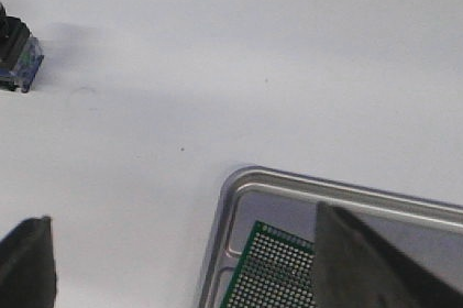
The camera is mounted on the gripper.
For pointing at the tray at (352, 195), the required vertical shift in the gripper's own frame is down.
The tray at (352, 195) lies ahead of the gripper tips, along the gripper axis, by 15 cm.
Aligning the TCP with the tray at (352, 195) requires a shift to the right.
